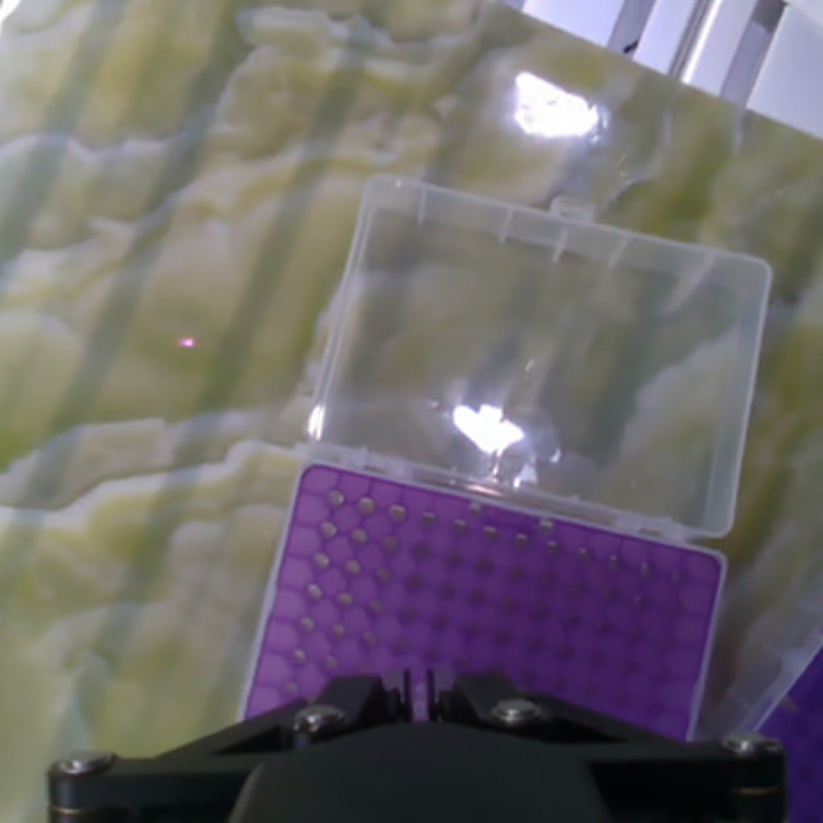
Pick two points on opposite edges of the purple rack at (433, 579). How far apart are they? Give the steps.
True span: about 12.1 cm
Opposite edges: (272, 586), (703, 679)
Span in the image = sqrt((703 - 272)^2 + (679 - 586)^2) = 441 px
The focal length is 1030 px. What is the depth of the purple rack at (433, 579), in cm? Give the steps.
Distance = focal length * true span / span in the image = 1030 * 12.1 / 441 = 28.3 cm
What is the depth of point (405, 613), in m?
0.28
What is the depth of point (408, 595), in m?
0.28
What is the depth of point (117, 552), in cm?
32.7
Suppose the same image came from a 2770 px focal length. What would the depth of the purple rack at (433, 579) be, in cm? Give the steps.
Distance = focal length * true span / span in the image = 2770 * 12.1 / 441 = 76.0 cm
